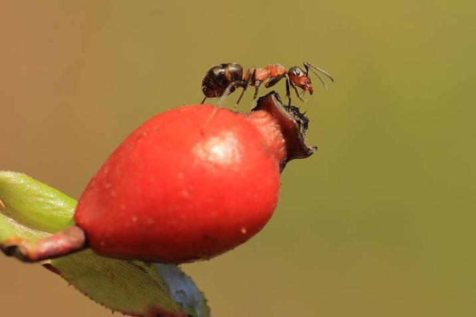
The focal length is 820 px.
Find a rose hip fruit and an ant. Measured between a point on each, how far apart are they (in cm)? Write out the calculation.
Rose hip fruit: pixel (183, 185), depth ≈ 4.3 cm
Ant: pixel (256, 78), depth ≈ 6.4 cm
Offset across the image ≈ 0.9 cm
Depth offset = 6.4 - 4.3 = 2.1 cm
Distance = √(offset across the image² + depth offset²) = √(0.9² + 2.1²) = 2.3 cm
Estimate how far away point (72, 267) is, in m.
0.049
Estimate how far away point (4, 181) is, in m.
0.050
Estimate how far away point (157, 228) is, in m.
0.044
